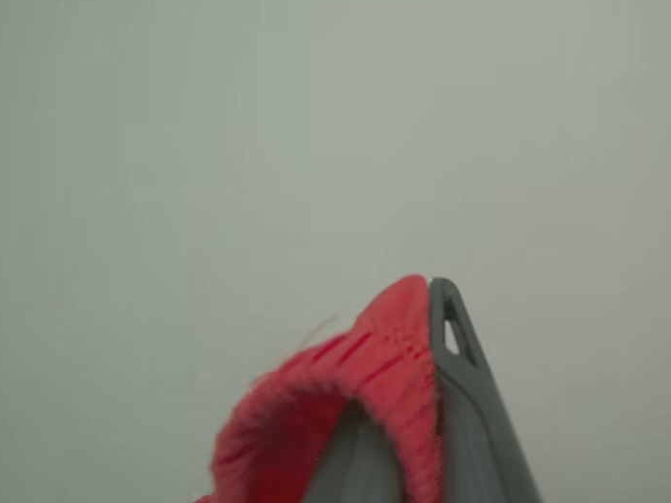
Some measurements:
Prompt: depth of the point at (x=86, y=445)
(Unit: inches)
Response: It's 21.8 inches away.

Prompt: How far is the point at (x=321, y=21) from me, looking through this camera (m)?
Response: Close to 0.504 metres.

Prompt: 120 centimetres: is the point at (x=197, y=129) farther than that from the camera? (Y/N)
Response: N

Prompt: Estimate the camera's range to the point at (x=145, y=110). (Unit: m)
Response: 0.518 metres, roughly.

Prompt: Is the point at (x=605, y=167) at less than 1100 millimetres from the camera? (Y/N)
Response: Y

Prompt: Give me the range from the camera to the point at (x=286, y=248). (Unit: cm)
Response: Approximately 52.9 centimetres.

